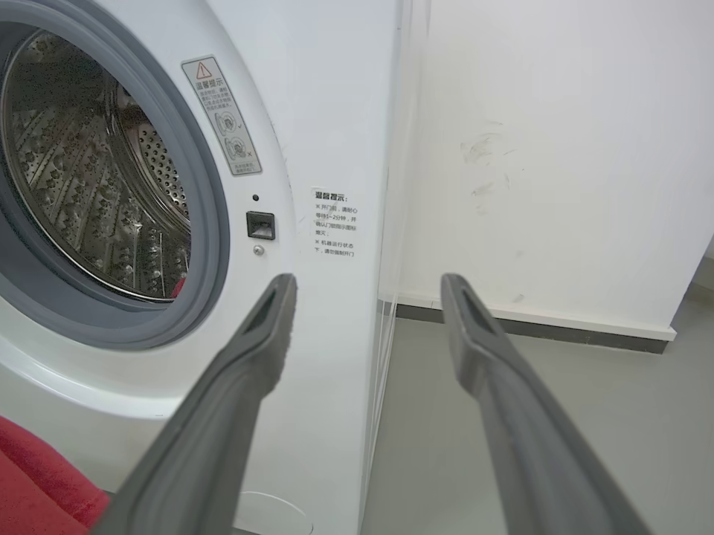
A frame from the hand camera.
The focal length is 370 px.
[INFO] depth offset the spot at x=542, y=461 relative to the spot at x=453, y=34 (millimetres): -638
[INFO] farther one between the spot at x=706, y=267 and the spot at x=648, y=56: spot at x=706, y=267
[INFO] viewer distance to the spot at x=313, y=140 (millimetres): 236
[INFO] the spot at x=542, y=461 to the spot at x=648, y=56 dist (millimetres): 879
